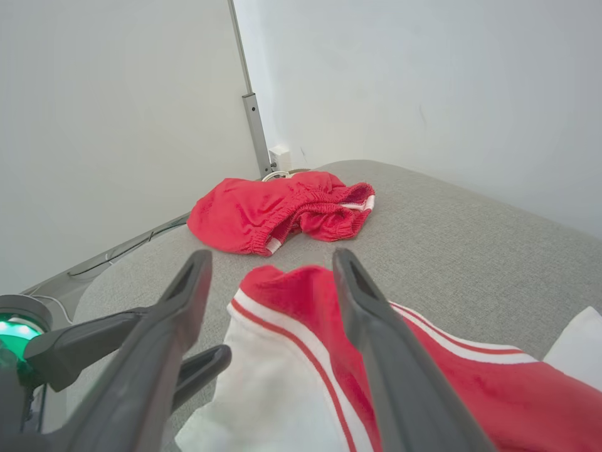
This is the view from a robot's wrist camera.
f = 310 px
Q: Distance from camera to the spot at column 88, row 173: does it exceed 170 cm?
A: Nope
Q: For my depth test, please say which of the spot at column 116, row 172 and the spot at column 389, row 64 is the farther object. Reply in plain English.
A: Comparing the spot at column 389, row 64 and the spot at column 116, row 172, the more distant object is the spot at column 116, row 172.
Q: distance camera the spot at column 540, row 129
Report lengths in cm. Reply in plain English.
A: The spot at column 540, row 129 is at a depth of 39.1 cm.
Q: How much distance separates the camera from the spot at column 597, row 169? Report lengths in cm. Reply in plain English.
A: The camera is separated from the spot at column 597, row 169 by 36.1 cm.
